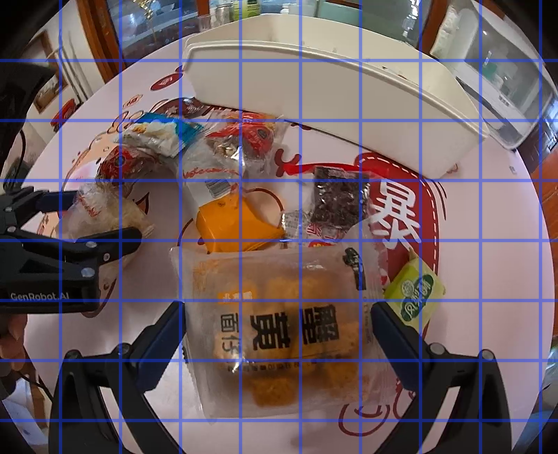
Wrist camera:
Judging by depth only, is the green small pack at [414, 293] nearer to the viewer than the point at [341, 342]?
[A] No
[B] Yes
[A]

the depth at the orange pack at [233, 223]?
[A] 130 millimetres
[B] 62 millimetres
[A]

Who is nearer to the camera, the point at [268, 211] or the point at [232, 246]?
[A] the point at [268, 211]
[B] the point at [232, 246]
[B]

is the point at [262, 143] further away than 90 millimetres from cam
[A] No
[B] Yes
[B]

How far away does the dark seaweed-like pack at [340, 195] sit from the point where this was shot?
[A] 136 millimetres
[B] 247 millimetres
[A]

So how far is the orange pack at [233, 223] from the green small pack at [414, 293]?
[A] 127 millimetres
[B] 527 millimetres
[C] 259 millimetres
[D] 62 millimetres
[A]

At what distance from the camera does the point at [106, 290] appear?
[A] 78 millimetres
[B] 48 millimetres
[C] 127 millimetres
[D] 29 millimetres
[C]

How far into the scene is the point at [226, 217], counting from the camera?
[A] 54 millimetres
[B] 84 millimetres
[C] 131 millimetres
[C]

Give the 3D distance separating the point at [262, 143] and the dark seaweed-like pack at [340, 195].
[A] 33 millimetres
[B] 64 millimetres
[B]

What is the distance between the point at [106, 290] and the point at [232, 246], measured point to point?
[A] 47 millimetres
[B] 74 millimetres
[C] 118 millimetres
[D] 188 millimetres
[C]

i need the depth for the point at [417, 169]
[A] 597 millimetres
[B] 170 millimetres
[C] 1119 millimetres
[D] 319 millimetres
[B]

